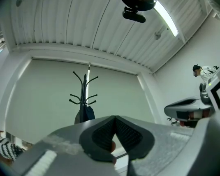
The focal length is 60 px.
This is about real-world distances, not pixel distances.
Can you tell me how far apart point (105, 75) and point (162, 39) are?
2.067 meters

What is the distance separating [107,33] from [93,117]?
5.320 feet

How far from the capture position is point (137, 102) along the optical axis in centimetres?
148.8

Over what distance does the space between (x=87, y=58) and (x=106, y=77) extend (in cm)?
66.7

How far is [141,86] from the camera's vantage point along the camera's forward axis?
74.22 inches

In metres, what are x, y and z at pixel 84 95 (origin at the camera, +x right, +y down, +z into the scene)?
(-0.254, 0.082, 0.595)

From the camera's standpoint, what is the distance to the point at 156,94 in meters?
1.708

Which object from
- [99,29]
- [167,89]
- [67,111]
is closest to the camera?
[67,111]

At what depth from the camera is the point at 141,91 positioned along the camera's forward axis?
179.1cm

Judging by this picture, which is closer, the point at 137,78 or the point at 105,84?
the point at 105,84

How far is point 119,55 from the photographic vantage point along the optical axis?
169.6 cm

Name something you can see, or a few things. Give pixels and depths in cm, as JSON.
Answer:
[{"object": "black coat stand", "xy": [85, 92], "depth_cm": 61.7}]

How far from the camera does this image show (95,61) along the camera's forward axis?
4.878ft

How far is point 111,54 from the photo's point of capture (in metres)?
1.636

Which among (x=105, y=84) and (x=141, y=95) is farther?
(x=141, y=95)

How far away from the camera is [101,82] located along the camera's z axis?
138.2 cm

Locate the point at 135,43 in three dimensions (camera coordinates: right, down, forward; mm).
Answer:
(698, -1209, 1386)

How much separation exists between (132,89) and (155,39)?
1403mm
